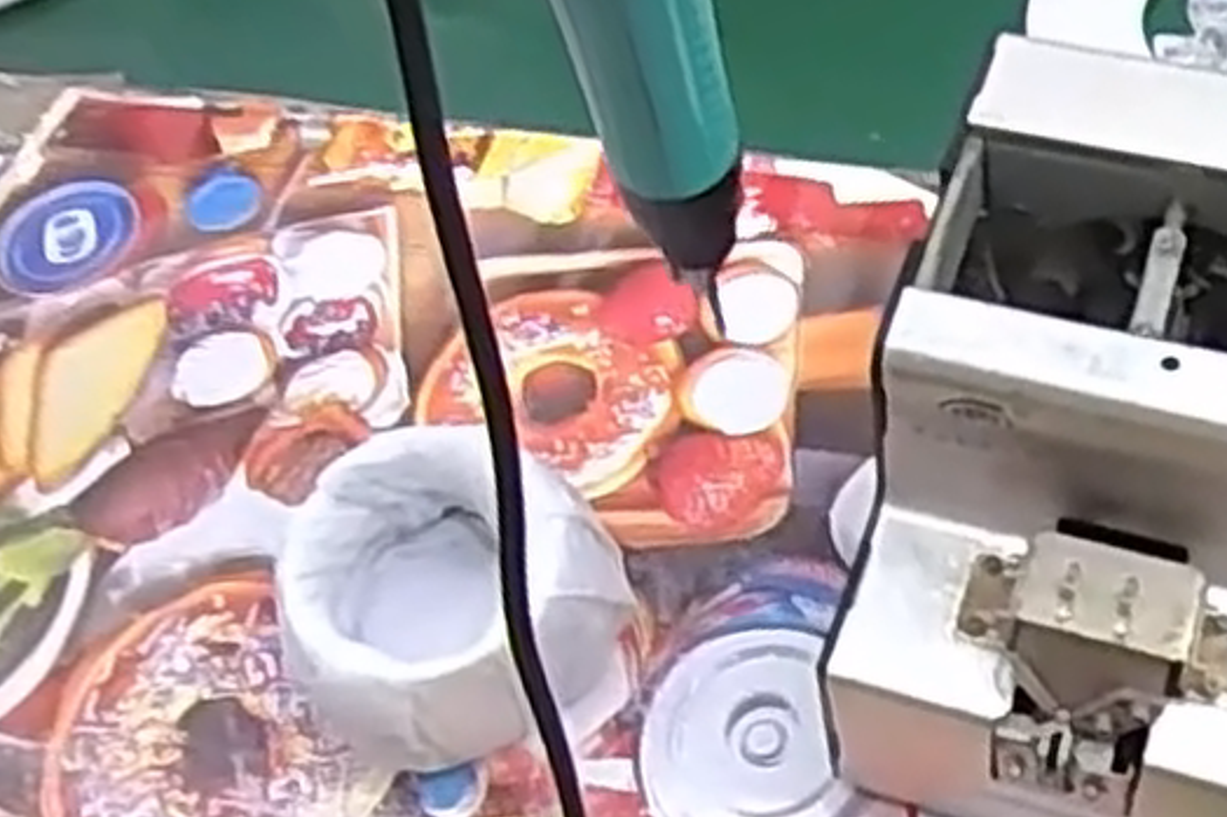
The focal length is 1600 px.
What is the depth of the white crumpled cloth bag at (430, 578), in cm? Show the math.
Edge pixels: (276, 599), (635, 599)
Physical span: about 11.1 cm
Span in the image = 635 - 276 = 359 px
Depth = focal length * physical span / span in the image = 1600 * 11.1 / 359 = 49.5 cm
